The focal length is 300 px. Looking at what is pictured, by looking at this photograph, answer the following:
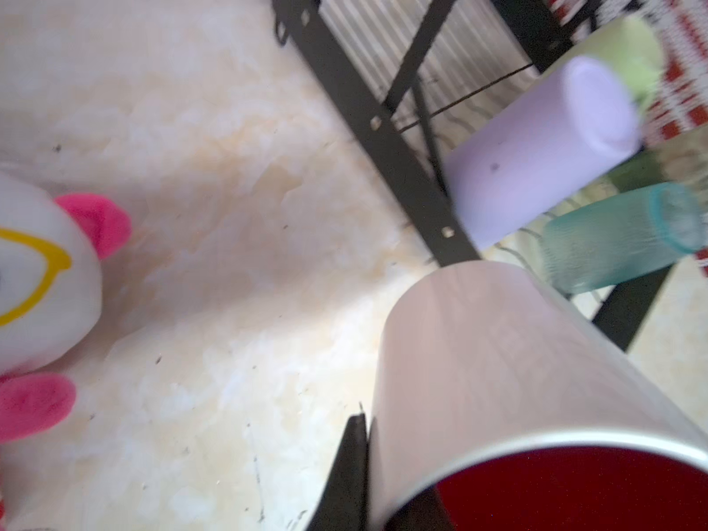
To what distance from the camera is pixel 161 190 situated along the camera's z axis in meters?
0.23

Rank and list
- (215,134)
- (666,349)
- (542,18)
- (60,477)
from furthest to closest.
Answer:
(666,349), (542,18), (215,134), (60,477)

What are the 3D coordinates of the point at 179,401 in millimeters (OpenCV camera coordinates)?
(-111, 82, 203)

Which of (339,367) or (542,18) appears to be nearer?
(339,367)

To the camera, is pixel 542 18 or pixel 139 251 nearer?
pixel 139 251

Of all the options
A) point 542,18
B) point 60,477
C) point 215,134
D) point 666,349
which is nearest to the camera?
point 60,477

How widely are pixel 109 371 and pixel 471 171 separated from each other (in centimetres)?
26.2

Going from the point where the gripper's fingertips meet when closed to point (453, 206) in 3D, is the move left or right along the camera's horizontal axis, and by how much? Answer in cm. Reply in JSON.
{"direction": "right", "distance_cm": 6.9}

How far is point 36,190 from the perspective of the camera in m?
0.17

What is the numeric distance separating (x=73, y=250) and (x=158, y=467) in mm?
128

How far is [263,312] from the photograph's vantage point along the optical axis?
0.752ft

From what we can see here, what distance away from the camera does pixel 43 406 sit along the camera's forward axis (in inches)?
6.05

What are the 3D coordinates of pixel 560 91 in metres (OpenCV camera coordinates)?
(0.109, -0.086, 0.148)

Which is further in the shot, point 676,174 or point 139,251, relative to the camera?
point 676,174

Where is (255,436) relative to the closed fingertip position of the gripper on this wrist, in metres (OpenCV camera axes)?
(-0.074, 0.059, 0.115)

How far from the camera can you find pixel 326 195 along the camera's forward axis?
26.5 cm

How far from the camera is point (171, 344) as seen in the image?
209 mm

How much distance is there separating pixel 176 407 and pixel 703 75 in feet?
2.33

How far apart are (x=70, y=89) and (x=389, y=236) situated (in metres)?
0.26

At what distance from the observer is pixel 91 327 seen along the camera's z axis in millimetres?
199

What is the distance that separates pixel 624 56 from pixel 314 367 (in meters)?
0.35

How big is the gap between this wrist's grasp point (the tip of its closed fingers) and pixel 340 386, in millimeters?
144

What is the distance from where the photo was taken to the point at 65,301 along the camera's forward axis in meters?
0.16

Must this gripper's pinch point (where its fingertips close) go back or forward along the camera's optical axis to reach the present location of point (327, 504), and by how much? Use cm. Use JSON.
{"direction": "back", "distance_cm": 3.3}

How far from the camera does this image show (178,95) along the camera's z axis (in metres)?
0.25

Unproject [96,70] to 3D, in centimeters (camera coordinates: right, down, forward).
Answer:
(-18.9, -13.5, 23.5)

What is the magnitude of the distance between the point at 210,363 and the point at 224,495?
0.254ft
